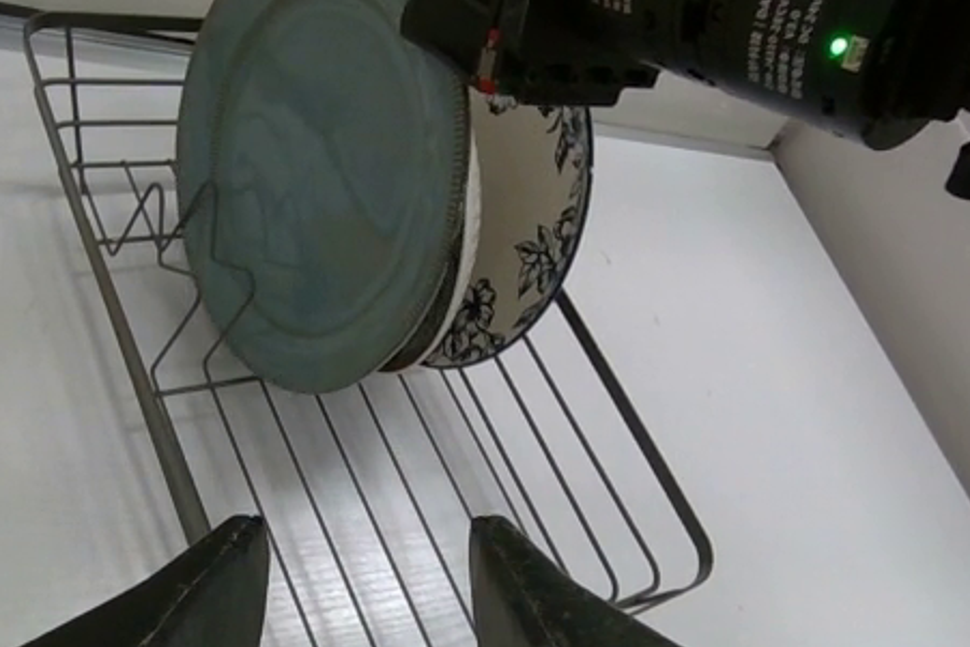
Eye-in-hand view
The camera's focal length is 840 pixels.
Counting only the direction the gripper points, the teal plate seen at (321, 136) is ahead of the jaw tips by 0.298 m.
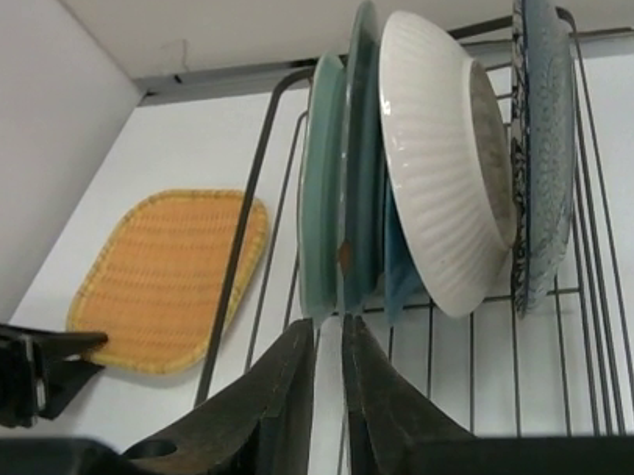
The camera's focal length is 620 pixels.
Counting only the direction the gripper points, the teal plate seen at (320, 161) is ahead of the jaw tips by 0.189 m.
